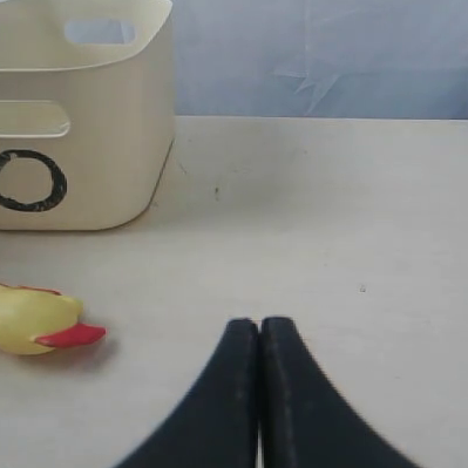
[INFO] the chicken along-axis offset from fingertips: 0.20 meters
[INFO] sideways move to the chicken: 0.14 meters to the left
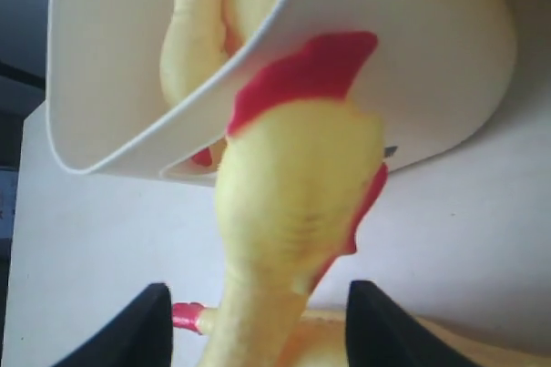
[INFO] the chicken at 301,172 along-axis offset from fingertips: 0.01 meters
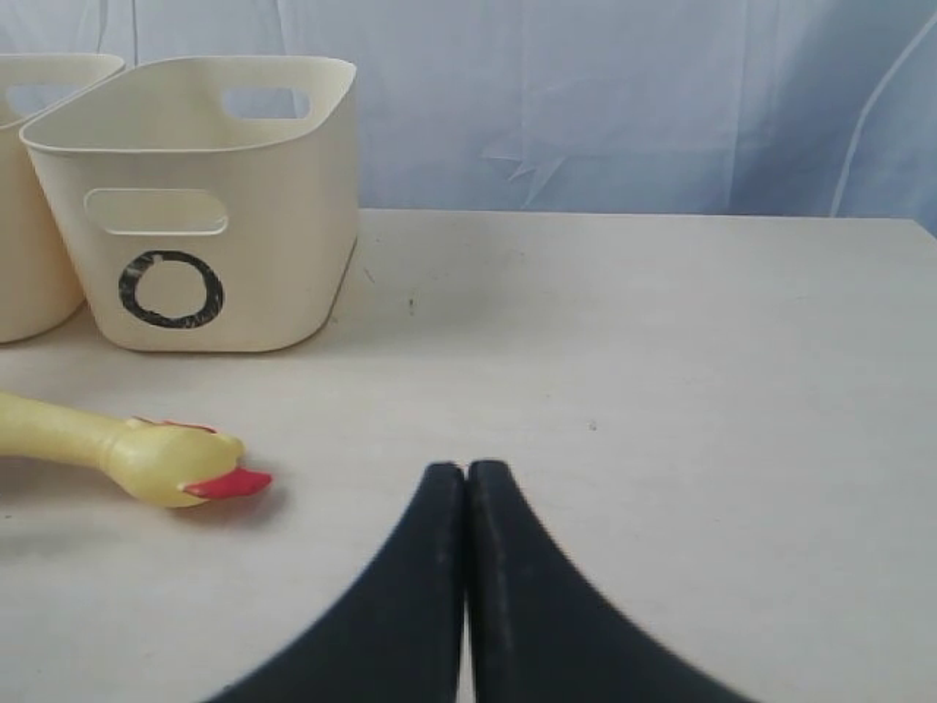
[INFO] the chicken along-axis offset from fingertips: 0.20 meters
